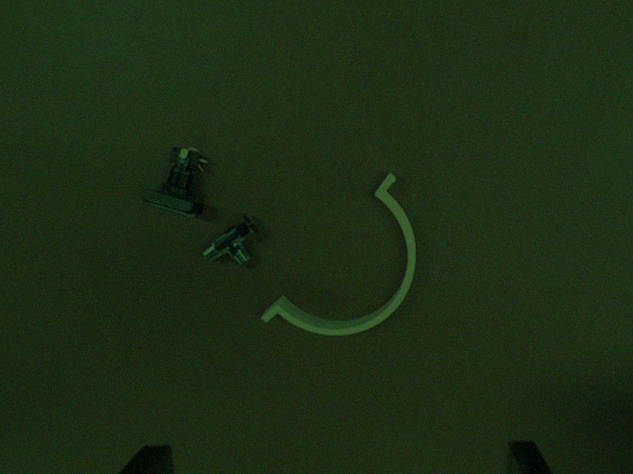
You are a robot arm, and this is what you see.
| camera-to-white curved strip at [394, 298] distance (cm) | 55.7 |
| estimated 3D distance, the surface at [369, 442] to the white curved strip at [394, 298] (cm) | 16.6 |
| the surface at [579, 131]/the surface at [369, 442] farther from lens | surface at [369, 442] |
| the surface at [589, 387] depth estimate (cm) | 54.9 |
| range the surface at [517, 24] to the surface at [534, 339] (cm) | 30.5 |
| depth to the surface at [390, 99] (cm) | 53.3 |
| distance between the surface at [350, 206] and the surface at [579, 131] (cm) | 22.9 |
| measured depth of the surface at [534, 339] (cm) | 55.0 |
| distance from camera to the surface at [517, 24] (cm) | 50.1 |
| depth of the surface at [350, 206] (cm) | 55.7 |
